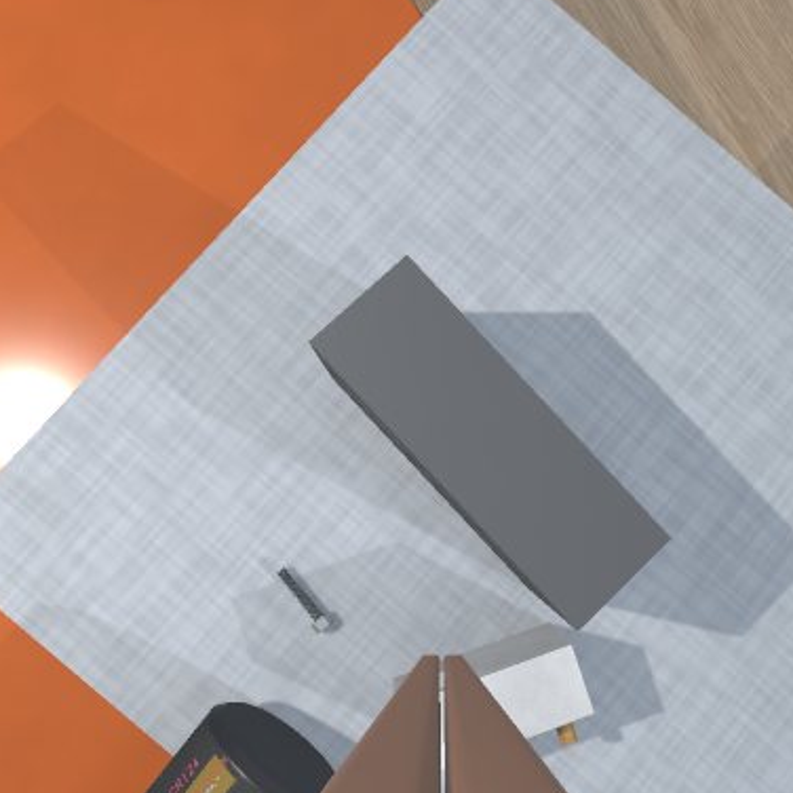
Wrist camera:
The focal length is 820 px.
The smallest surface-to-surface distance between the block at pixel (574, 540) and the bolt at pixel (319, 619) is 3 in.
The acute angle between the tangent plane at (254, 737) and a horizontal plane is 90°.
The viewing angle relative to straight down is 5°.
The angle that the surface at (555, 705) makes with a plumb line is 90°.
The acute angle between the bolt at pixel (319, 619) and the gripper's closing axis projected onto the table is 51°.
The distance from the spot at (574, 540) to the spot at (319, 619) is 6 in.
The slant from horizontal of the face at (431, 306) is 0°.
